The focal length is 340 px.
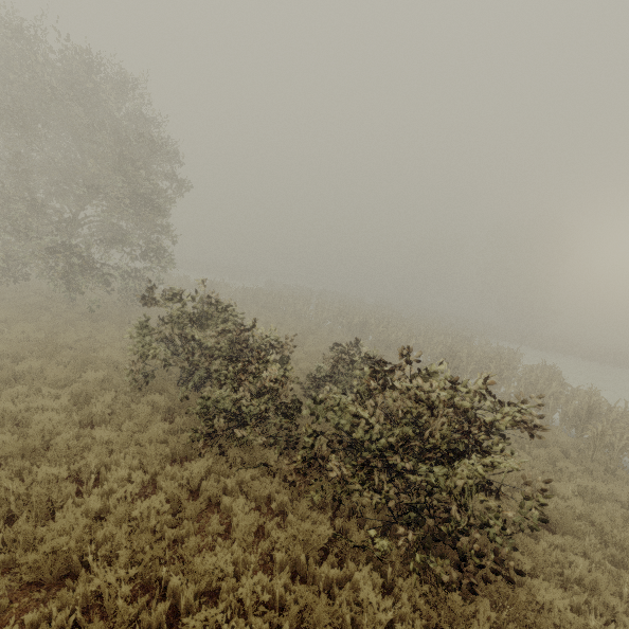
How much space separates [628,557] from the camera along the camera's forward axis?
7057 mm

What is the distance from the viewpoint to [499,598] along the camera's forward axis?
5.65 m

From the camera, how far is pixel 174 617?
176 inches

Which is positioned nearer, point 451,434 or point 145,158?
point 451,434

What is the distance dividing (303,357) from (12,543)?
12456 mm

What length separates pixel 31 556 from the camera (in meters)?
4.22

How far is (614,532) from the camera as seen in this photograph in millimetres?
7330

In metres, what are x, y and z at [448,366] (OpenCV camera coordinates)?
(7.17, 2.83, 18.26)

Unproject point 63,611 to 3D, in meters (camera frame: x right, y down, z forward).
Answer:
(-3.01, 3.55, 3.97)

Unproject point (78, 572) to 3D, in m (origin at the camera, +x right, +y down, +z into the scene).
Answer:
(-3.37, 3.69, 4.76)

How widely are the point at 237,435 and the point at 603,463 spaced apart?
461 inches

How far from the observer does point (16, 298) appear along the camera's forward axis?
17624mm

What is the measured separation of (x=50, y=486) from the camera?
5.69 m

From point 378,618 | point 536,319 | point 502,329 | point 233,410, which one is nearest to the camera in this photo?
point 378,618

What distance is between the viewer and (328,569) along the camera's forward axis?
17.2ft

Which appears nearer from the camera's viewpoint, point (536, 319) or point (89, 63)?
point (89, 63)

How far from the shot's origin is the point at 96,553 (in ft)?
16.6

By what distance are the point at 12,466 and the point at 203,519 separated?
12.2 ft

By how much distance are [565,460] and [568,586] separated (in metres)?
6.01

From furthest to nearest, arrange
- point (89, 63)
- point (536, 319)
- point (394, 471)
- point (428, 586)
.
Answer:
point (536, 319) → point (89, 63) → point (394, 471) → point (428, 586)

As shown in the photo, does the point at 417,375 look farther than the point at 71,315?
No

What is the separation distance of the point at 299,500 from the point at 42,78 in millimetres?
17831
